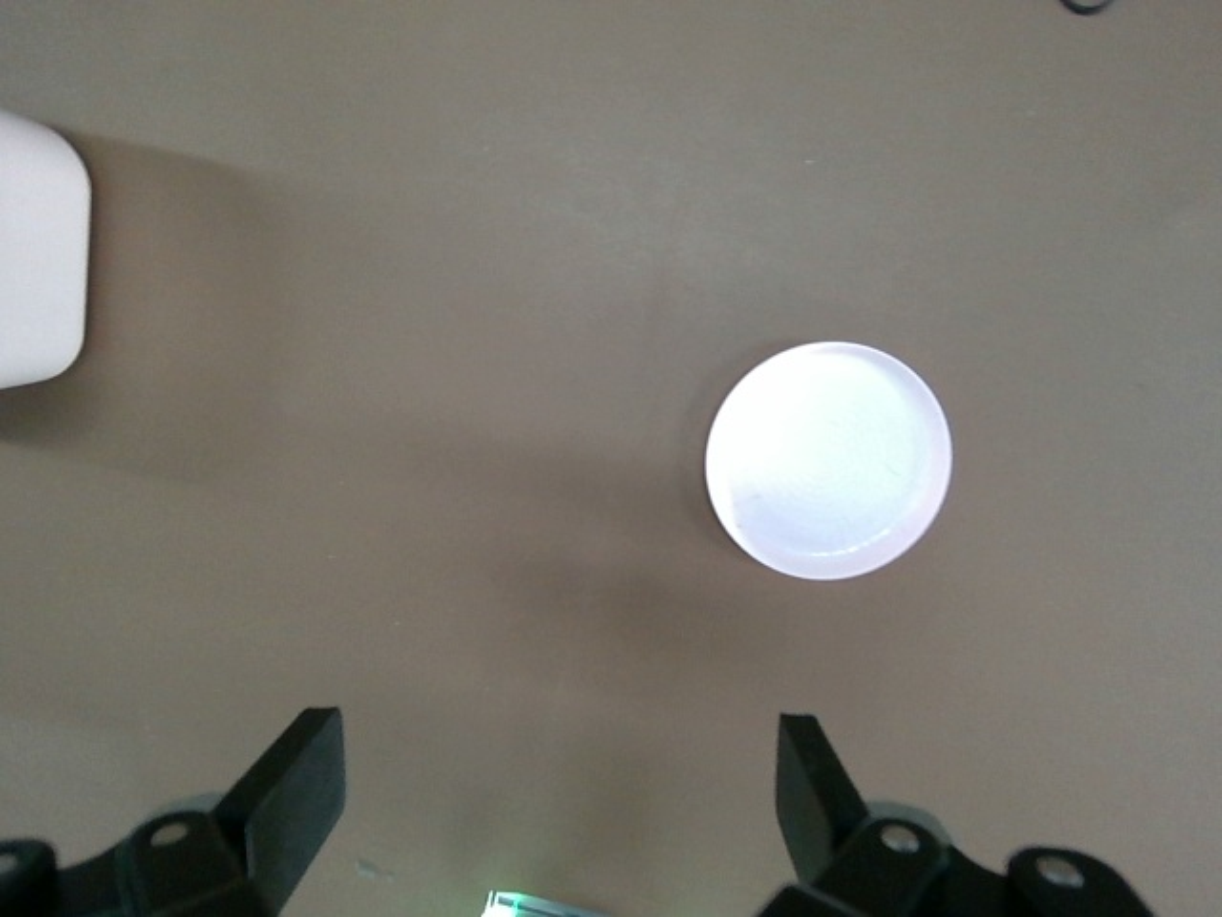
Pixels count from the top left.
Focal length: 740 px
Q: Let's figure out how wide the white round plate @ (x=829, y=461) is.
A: Around 0.185 meters across.
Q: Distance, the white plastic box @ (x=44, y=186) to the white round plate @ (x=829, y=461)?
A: Roughly 0.595 meters in a straight line.
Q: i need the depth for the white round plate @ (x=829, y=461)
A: About 0.579 meters.
